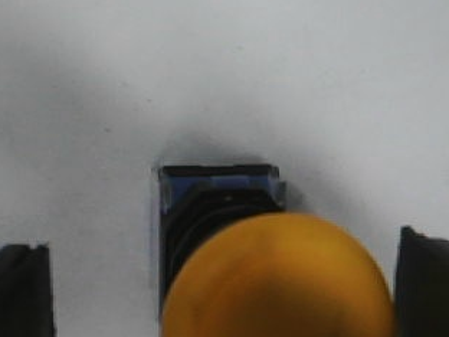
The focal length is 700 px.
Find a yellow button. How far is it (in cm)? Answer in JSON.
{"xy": [277, 321], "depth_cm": 11.1}
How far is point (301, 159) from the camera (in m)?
0.19
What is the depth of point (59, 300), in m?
0.18
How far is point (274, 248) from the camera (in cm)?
11.1
